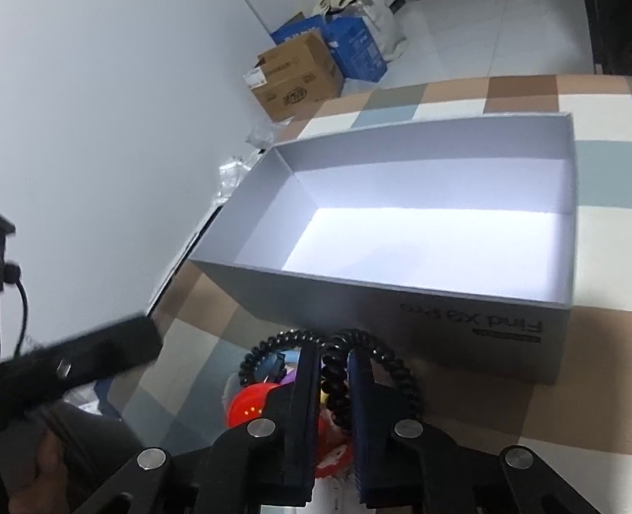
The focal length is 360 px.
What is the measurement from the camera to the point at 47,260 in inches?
29.59

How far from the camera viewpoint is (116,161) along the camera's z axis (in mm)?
871

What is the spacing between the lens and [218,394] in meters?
0.20

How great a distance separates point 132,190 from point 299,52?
64.8 cm

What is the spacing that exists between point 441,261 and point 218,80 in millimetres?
1155

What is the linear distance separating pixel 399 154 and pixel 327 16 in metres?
1.37

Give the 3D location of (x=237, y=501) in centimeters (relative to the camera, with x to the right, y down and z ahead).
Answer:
(-1.5, 4.5, 5.4)

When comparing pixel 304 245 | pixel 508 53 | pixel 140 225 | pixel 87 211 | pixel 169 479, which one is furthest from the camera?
pixel 508 53

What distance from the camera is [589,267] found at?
133 mm

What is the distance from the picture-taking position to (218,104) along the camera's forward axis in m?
1.10

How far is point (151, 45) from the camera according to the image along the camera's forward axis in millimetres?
874

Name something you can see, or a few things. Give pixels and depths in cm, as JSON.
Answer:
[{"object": "grey box", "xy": [419, 250], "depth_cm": 19.2}]

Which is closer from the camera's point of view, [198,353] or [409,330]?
[409,330]

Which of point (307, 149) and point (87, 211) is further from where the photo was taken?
point (87, 211)

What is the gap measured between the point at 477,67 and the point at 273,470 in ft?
4.50

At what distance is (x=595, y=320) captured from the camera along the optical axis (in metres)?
0.12

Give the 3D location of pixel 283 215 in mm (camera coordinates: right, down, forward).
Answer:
(-22, -28, 242)

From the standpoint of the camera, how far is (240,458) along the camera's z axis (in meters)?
0.07
